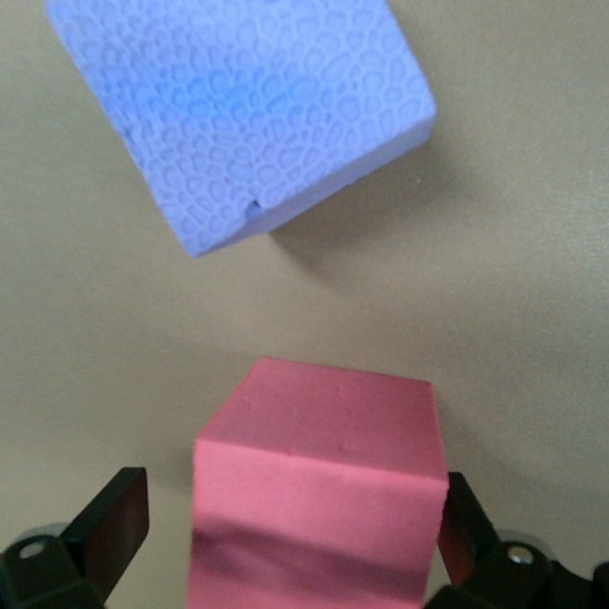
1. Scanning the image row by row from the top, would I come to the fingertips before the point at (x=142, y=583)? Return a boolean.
True.
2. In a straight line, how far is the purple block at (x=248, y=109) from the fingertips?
Around 4.8 in, I'd say.
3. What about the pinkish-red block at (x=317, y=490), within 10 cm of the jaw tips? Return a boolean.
true
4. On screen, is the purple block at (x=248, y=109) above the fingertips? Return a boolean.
True.
